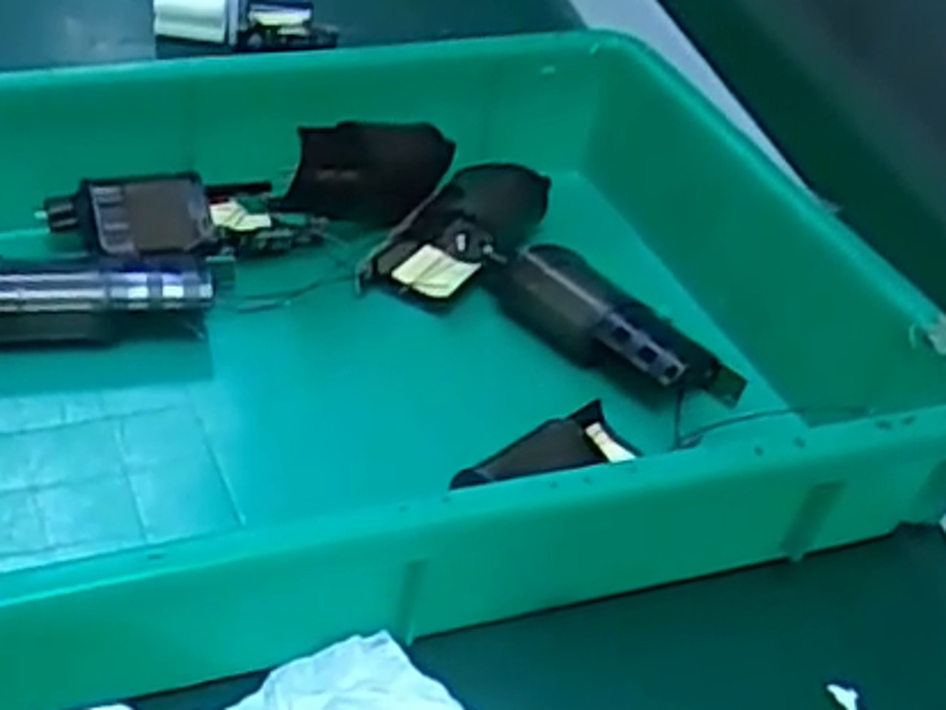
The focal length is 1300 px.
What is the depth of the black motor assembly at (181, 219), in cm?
47.4
